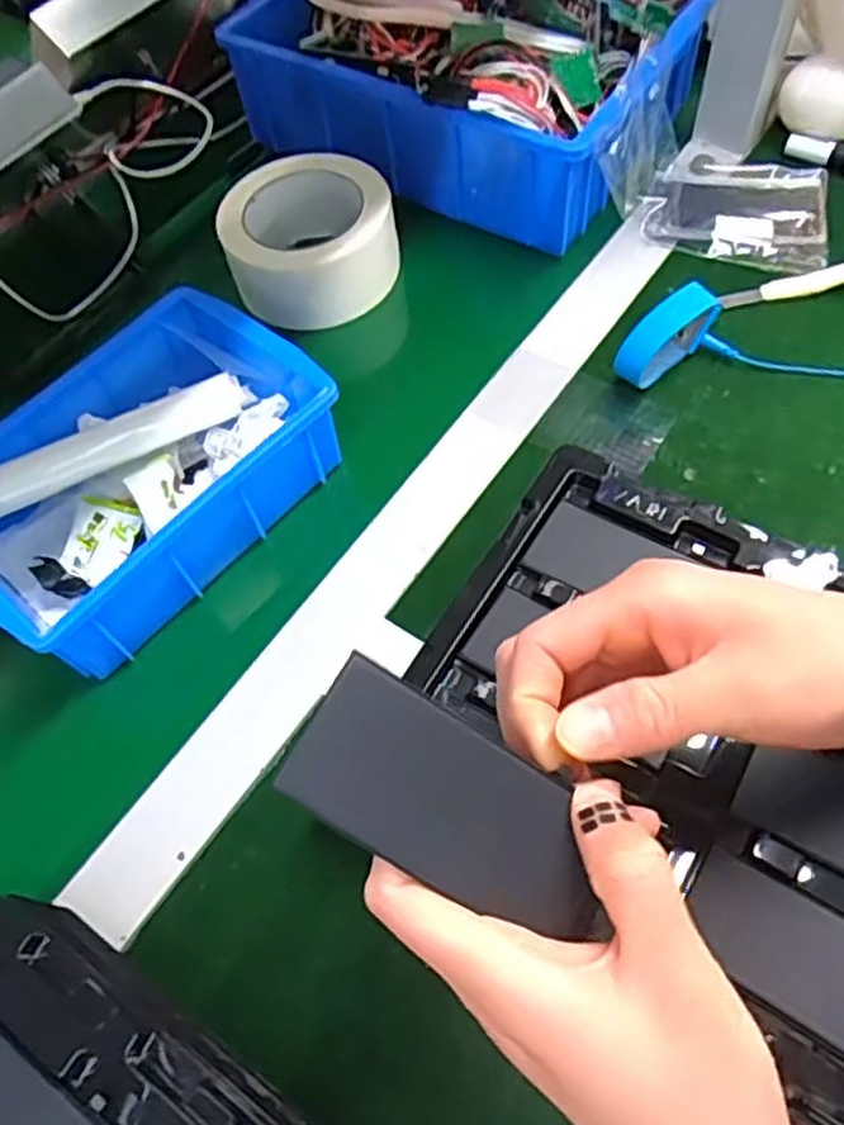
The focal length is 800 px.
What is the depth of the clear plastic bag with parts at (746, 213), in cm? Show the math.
Edges: (643, 203), (828, 226)
Physical size ≈ 12.3 cm
Apparent size = √((828 − 643)² + (226 − 203)²) = 186 px
Depth = focal length × physical size / apparent size = 800 × 12.3 / 186 = 52.9 cm
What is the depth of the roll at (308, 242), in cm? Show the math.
Edges: (217, 239), (399, 239)
Physical size ≈ 12.0 cm
Apparent size = 399 − 217 = 182 px
Depth = focal length × physical size / apparent size = 800 × 12.0 / 182 = 52.7 cm
